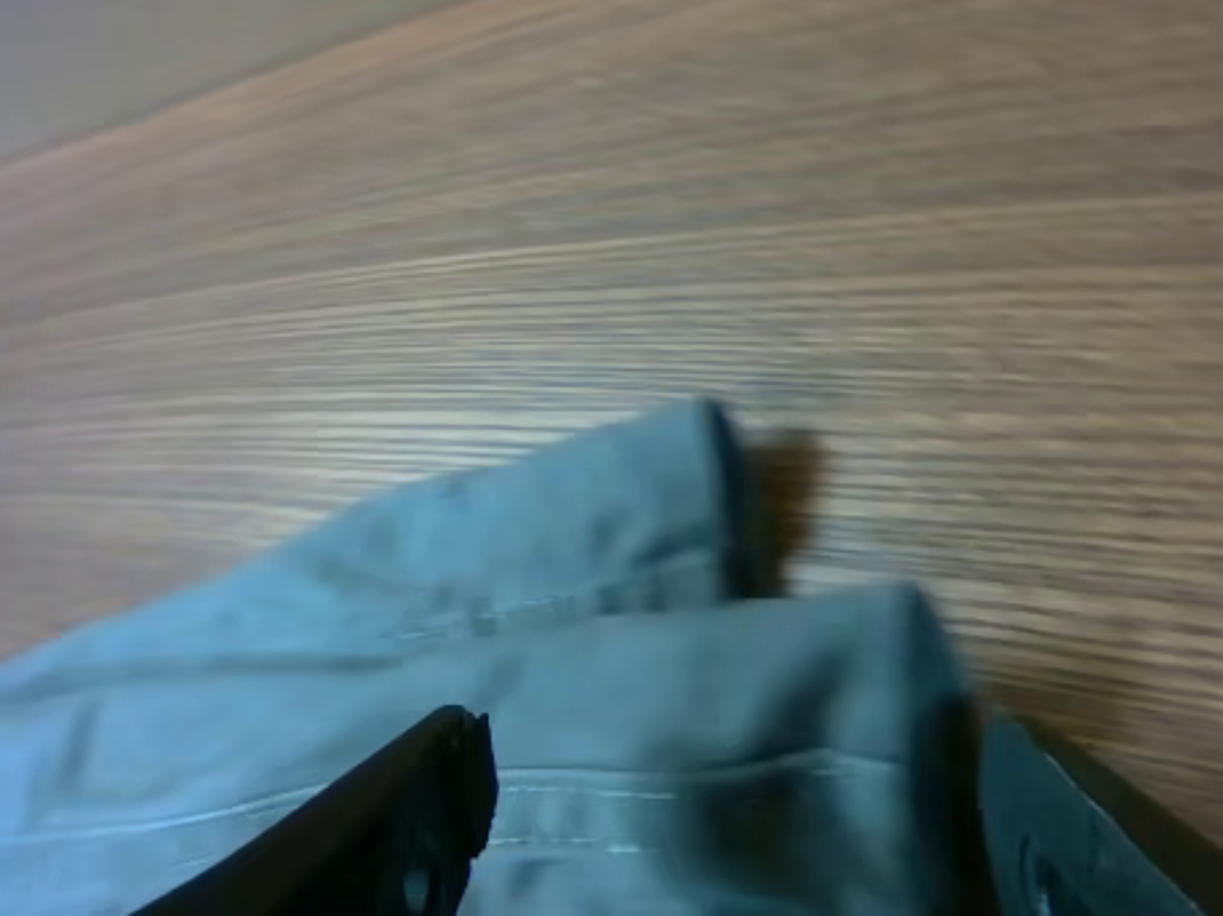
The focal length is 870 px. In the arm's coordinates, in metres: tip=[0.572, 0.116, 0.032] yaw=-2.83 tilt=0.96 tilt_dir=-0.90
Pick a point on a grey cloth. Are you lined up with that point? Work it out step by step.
Grey cloth: at (719, 719)
Going straight down, the gripper lands at: (852, 774)
Gap right in the image ≈ -0.021 m
Gap up in the image ≈ 0.009 m
Image right, in the arm's axes = (cos(yaw), sin(yaw)) = (cos(-2.83), sin(-2.83)) = (-0.952, -0.307)
Image up, in the arm's axes = (-sin(yaw), cos(yaw)) = (0.307, -0.952)
Move = gap right × image right + gap up × image up = -0.021 × (-0.952, -0.307) + 0.009 × (0.307, -0.952) = (0.023, -0.002) m
Target = tip + move = (0.572, 0.116) + (0.023, -0.002) = (0.595, 0.114) m
Length of the move = √(0.023² + (-0.002)²) = 0.023 m
Lined up (within 0.02 m)? 0.023 ≥ 0.02, so no
